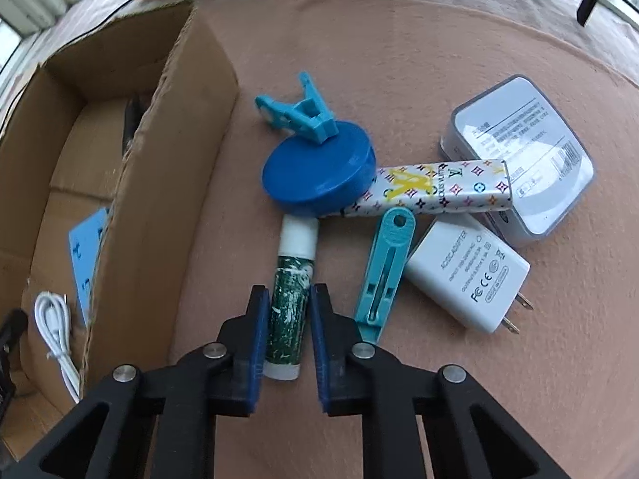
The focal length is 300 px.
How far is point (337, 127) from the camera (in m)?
0.124
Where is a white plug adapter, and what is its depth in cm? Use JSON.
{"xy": [461, 266], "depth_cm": 9.6}
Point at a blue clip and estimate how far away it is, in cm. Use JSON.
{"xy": [395, 231], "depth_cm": 10.2}
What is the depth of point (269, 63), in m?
0.169
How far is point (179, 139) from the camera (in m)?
0.109
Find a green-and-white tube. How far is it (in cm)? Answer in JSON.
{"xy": [293, 275], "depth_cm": 11.6}
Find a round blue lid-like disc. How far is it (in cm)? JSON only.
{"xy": [312, 179], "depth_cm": 11.6}
